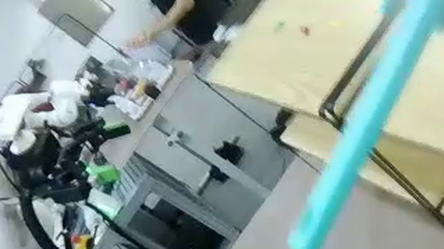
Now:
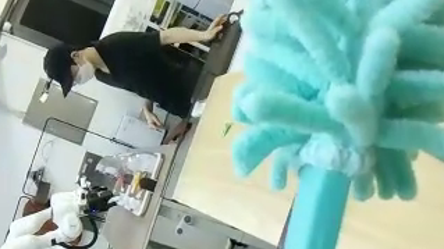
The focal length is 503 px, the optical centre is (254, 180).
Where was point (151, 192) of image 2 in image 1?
[152, 100]
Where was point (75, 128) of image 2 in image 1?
[86, 30]
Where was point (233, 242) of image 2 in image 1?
[212, 174]
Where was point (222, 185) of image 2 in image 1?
[263, 69]
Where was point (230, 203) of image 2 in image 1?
[270, 83]
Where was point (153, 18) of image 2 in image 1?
out of view
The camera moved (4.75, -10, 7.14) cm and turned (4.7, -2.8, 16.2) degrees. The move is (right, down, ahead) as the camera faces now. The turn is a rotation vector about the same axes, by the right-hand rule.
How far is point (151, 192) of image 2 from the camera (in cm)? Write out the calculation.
Same point in image 1: (152, 100)
Lens distortion: small
With the camera's turn undone = (152, 100) rotated by (-4.7, 2.8, -16.2) degrees = (166, 169)
Parallax in y = 169 - 192 = -23 px
Pixels from centre = 169 - 180 = -11 px
Depth = (focal length * move down - pixels from centre * move ahead) / parallax = (503 * (-10) - (-11) * 7.14) / (-23) = (-5030 - (-78.54)) / (-23) = -4951.46 / (-23) = 215.3 cm
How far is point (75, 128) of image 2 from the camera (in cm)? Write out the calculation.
Same point in image 1: (86, 30)
Lens distortion: too large to triangulate
Depth by eye: about 555.3 cm
